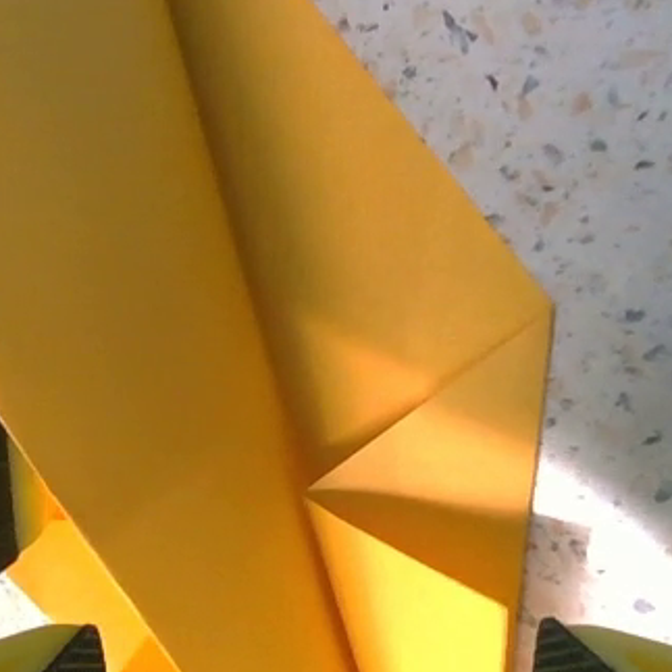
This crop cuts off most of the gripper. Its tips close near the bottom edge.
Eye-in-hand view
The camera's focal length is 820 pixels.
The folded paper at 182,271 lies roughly 63 millimetres from the fingertips.
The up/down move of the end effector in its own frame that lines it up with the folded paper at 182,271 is 29 millimetres up.
